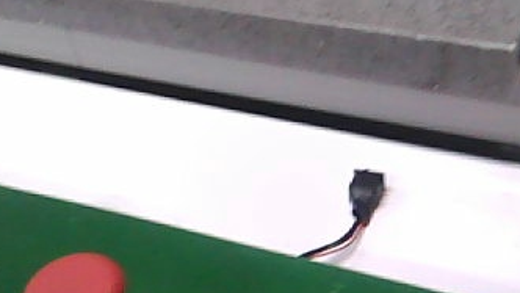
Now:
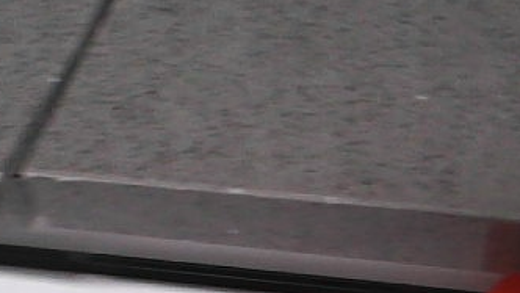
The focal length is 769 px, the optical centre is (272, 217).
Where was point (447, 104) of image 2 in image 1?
out of view
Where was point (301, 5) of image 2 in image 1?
out of view
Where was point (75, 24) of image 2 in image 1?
out of view
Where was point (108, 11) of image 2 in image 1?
out of view
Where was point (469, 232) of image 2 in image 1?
out of view
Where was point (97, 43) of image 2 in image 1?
out of view
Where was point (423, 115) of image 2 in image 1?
out of view
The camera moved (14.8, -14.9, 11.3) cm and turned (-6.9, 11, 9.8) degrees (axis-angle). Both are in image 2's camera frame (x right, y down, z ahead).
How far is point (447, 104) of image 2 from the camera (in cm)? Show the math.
Match in image 1: out of view, so can't triangulate
Estimated depth ≈ 33.0 cm
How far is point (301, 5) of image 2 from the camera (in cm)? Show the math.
Match in image 1: out of view, so can't triangulate
Estimated depth ≈ 37.9 cm
